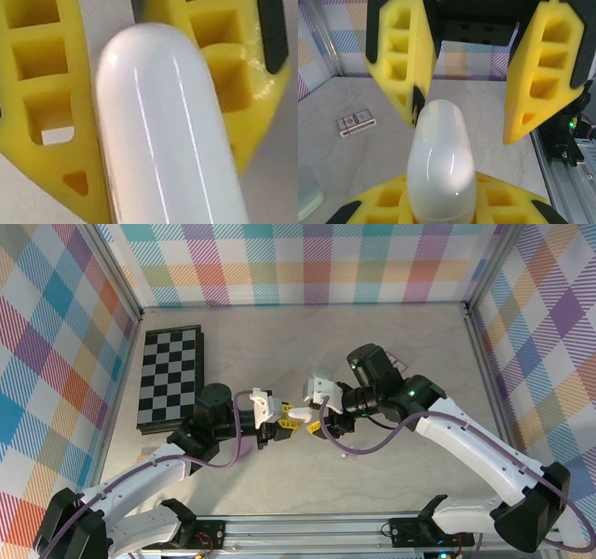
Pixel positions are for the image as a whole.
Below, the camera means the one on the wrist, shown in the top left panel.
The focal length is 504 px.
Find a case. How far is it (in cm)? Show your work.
Pixel: (175, 182)
Edge pixels: (111, 196), (237, 176)
Size in pixels = √((237 − 111)² + (196 − 176)²) = 128 px
Actual size ≈ 2.2 cm
Distance = focal length × actual size ÷ size in pixels = 504 × 2.2 ÷ 128 = 8.7 cm
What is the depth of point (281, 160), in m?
0.368
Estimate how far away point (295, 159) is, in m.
0.369
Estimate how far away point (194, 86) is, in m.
0.084
